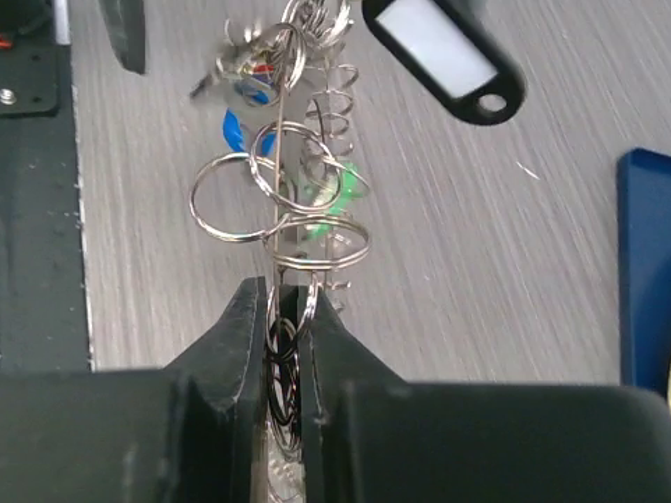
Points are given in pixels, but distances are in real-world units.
The point at <621, 128> lies at a distance from the point at <541, 361> of about 252 millimetres.
Weighing the point at <187, 276> against the point at <568, 202> for camera distance, the nearer is the point at <187, 276>.
As far as I can tell, the point at <84, 140> is 405 millimetres from the camera.
Relative to the camera, the point at <541, 361> sits at a depth of 431 millimetres.
The scene depth at the point at <621, 128> is 532 millimetres.
The camera's distance to the point at <141, 91> comes out to 430 millimetres.
Measured from the camera, the point at <643, 375> is 444 millimetres away.
